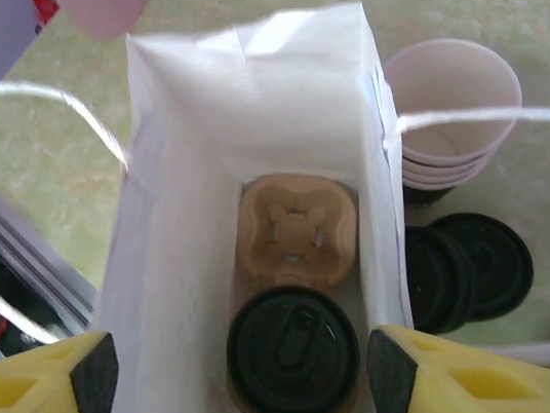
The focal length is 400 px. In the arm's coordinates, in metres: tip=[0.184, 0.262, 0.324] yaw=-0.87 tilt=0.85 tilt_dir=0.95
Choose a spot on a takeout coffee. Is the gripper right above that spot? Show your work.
Takeout coffee: pixel (293, 349)
Spot straight below the gripper: (321, 348)
Error right in the image ≈ -0.017 m
Error up in the image ≈ 0.000 m
Image right, in the arm's axes = (cos(yaw), sin(yaw)) = (cos(-0.87), sin(-0.87)) = (0.645, -0.764)
Image up, in the arm's axes = (-sin(yaw), cos(yaw)) = (0.764, 0.645)
Move = error right * image right + error up * image up = -0.017 * (0.645, -0.764) + 0.000 * (0.764, 0.645) = (-0.011, 0.013) m
Target = tip + move = (0.184, 0.262) + (-0.011, 0.013) = (0.173, 0.275) m
Length of the move = sqrt((-0.011)^2 + 0.013^2) = 0.017 m
Lined up (within 0.02 m)? 0.017 < 0.02, so yes
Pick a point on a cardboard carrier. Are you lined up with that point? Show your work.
Cardboard carrier: pixel (299, 231)
Spot straight below the gripper: (321, 348)
Error right in the image ≈ -0.024 m
Error up in the image ≈ 0.112 m
Image right, in the arm's axes = (cos(yaw), sin(yaw)) = (cos(-0.87), sin(-0.87)) = (0.645, -0.764)
Image up, in the arm's axes = (-sin(yaw), cos(yaw)) = (0.764, 0.645)
Move = error right * image right + error up * image up = -0.024 * (0.645, -0.764) + 0.112 * (0.764, 0.645) = (0.070, 0.091) m
Target = tip + move = (0.184, 0.262) + (0.070, 0.091) = (0.254, 0.353) m
Length of the move = sqrt(0.070^2 + 0.091^2) = 0.115 m
Lined up (within 0.02 m)? 0.115 >= 0.02, so no
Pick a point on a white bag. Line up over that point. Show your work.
White bag: pixel (181, 180)
Spot straight below the gripper: (321, 348)
Error right in the image ≈ -0.073 m
Error up in the image ≈ 0.102 m
Image right, in the arm's axes = (cos(yaw), sin(yaw)) = (cos(-0.87), sin(-0.87)) = (0.645, -0.764)
Image up, in the arm's axes = (-sin(yaw), cos(yaw)) = (0.764, 0.645)
Move = error right * image right + error up * image up = -0.073 * (0.645, -0.764) + 0.102 * (0.764, 0.645) = (0.031, 0.122) m
Target = tip + move = (0.184, 0.262) + (0.031, 0.122) = (0.215, 0.384) m
Length of the move = sqrt(0.031^2 + 0.122^2) = 0.126 m
Already lined up (within 0.02 m)? 0.126 >= 0.02, so no
